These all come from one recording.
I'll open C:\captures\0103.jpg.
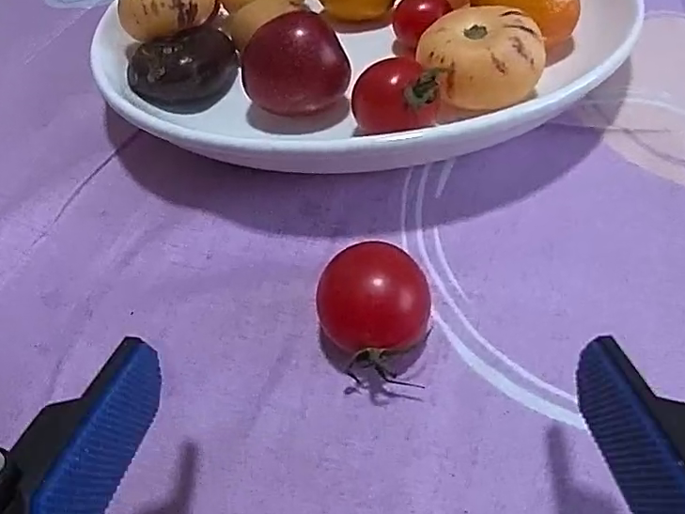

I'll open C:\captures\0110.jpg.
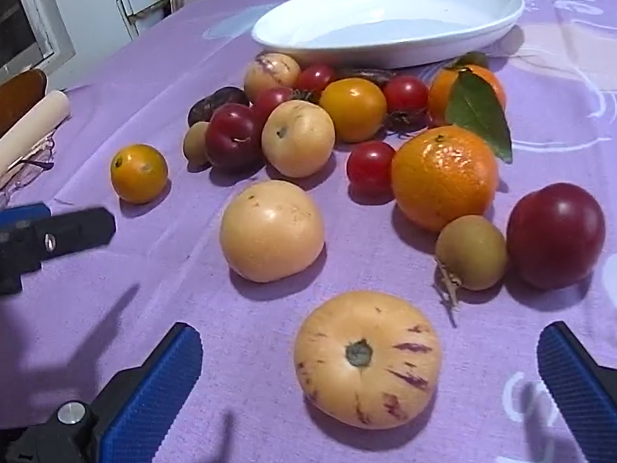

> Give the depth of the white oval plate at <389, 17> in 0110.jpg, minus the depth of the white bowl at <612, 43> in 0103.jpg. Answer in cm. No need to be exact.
20 cm
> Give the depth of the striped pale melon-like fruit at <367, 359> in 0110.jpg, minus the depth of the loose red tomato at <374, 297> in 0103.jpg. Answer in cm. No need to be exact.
-3 cm
